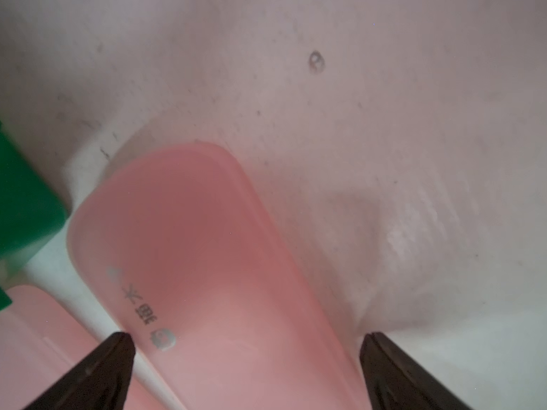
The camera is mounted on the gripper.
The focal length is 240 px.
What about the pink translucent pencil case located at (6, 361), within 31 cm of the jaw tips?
yes
